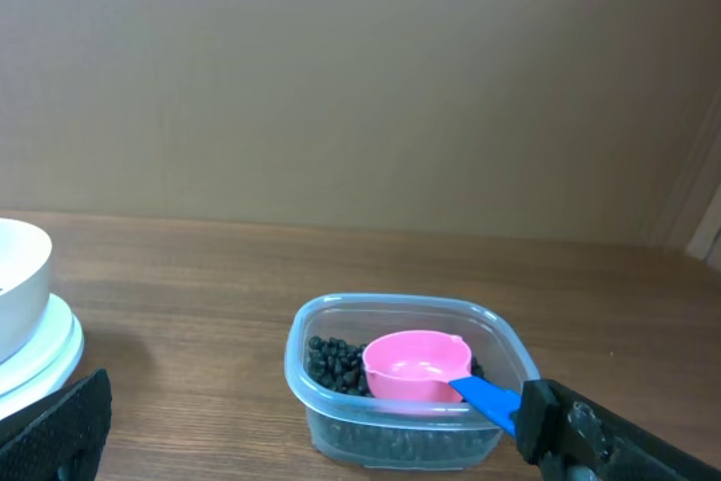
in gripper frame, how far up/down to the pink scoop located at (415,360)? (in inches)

Down: 5.7 inches

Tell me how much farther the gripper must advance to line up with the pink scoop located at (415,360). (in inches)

Approximately 7.3 inches

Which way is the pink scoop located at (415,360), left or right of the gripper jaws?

Right

